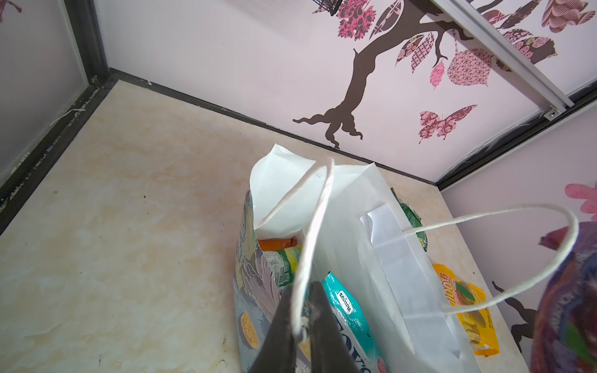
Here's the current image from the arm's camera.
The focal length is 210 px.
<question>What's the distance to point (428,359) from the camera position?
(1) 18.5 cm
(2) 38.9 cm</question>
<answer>(1)</answer>
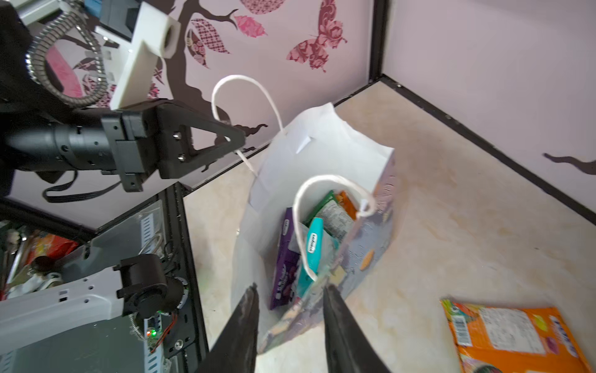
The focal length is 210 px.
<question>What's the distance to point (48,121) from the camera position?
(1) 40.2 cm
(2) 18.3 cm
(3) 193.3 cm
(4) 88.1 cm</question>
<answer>(2)</answer>
